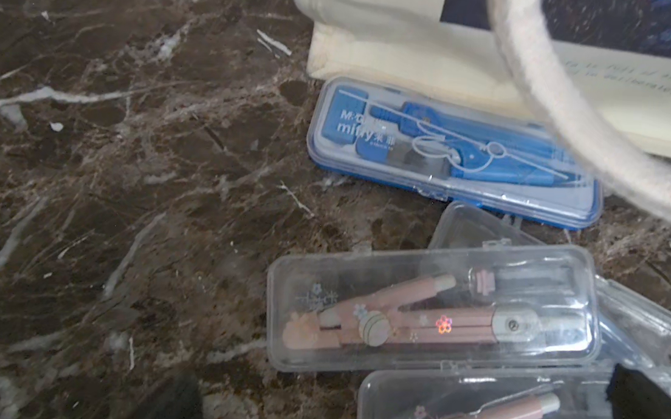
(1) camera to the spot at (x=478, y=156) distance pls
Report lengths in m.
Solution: 0.205 meters
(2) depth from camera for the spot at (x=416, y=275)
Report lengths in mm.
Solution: 174 millimeters
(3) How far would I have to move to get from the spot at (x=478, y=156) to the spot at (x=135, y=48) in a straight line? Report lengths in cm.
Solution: 20.3 centimeters
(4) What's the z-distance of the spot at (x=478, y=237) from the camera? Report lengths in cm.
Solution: 19.3 centimeters
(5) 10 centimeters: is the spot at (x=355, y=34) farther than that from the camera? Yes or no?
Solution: yes
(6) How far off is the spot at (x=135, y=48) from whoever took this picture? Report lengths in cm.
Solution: 24.9 centimeters
